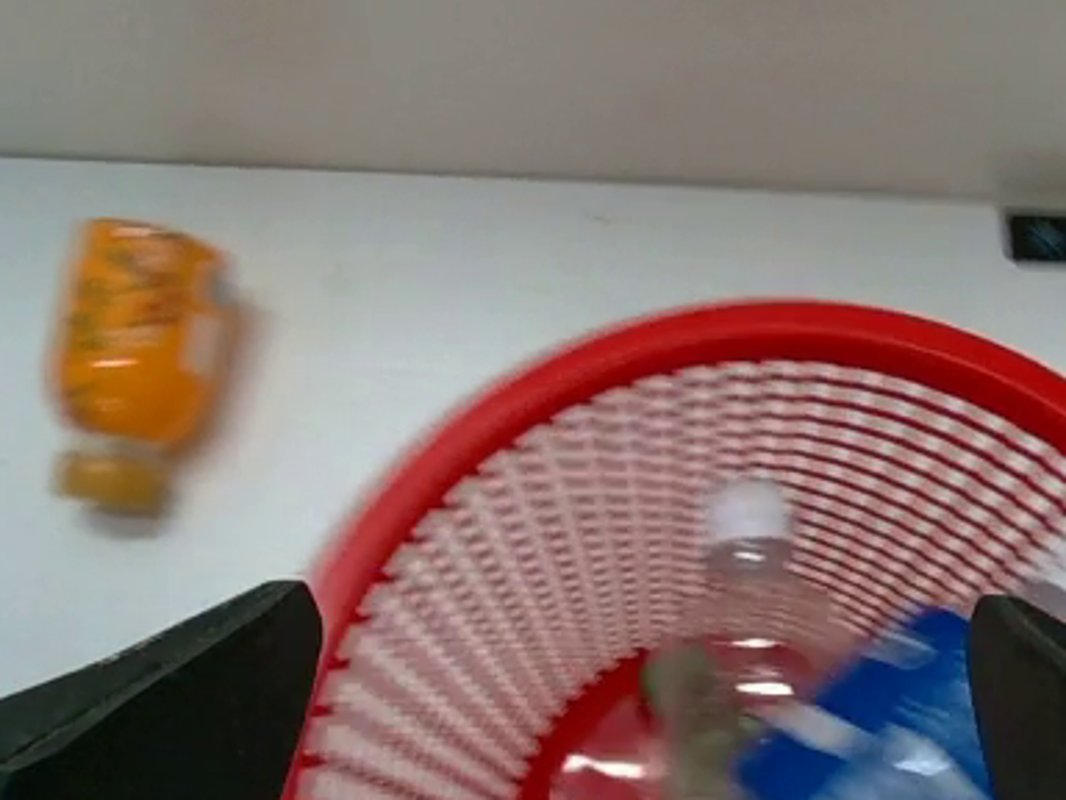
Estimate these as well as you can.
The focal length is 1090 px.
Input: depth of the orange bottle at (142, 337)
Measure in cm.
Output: 45.2 cm
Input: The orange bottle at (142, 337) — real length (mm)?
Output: 122 mm
